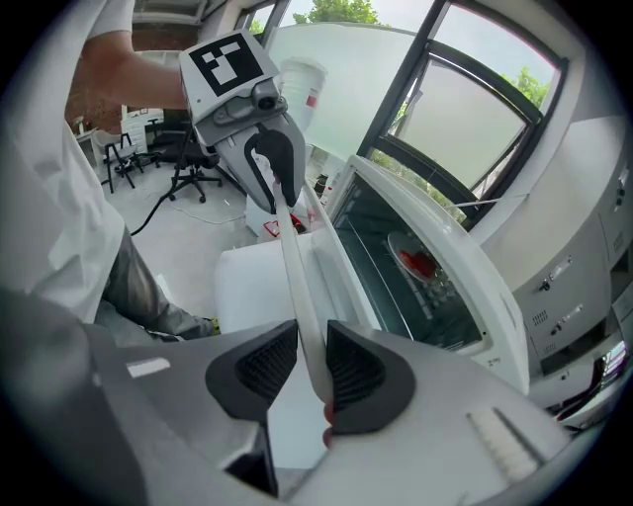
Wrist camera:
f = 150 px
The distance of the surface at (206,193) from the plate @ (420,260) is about 1932mm.
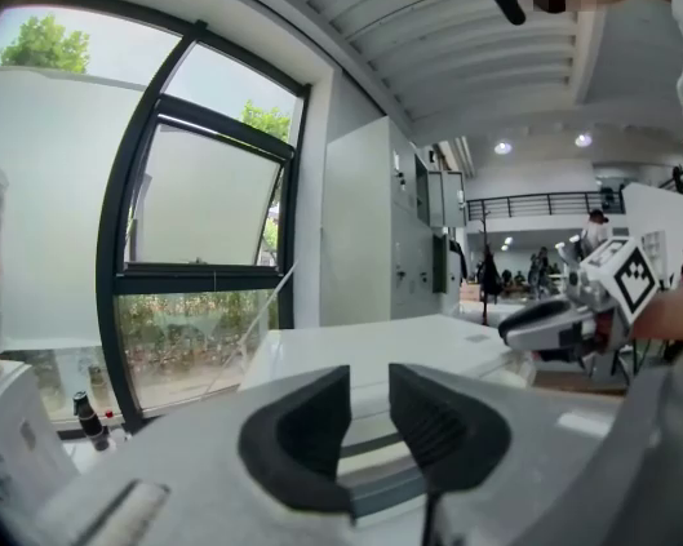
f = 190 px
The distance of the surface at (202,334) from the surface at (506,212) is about 7676mm.
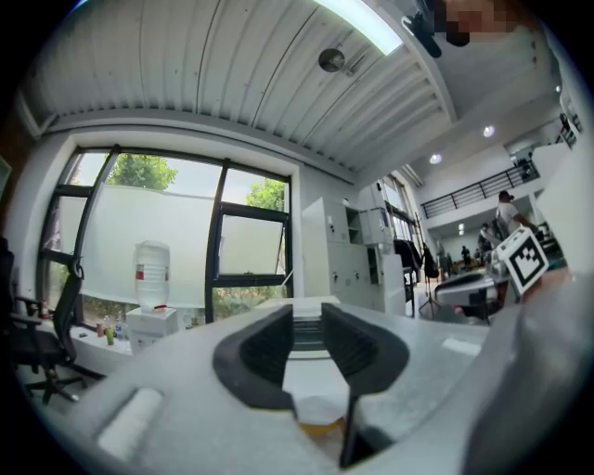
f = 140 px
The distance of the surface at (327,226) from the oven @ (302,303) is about 749mm.
